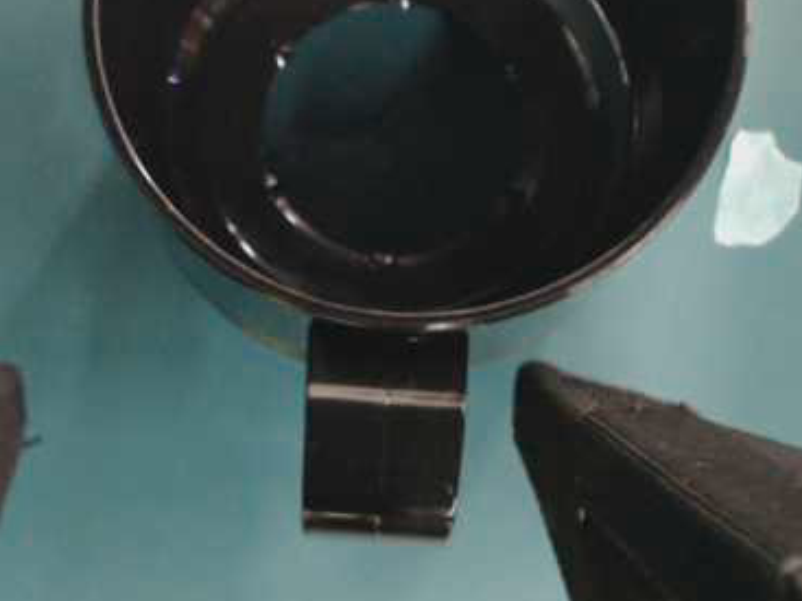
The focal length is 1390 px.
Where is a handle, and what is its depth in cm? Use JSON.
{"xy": [381, 429], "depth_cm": 14.5}
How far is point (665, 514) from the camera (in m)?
0.12
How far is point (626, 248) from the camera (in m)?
0.15
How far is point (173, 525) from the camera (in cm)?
20.5
